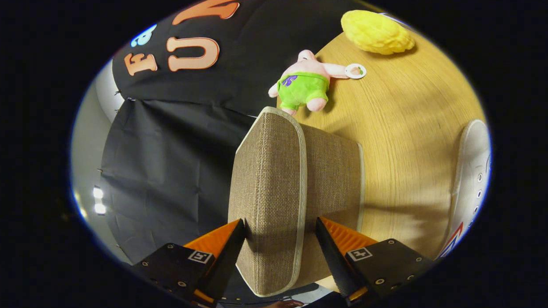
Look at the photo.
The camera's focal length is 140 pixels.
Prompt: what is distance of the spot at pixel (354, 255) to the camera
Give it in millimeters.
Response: Depth: 58 millimeters.

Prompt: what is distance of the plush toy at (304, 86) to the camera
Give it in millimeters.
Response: Depth: 286 millimeters.

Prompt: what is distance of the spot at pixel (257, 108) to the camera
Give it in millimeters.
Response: Depth: 955 millimeters.

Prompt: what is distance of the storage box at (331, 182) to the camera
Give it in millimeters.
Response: Depth: 173 millimeters.

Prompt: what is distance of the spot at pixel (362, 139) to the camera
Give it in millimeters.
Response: Depth: 229 millimeters.

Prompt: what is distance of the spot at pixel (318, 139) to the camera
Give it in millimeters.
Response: Depth: 181 millimeters.

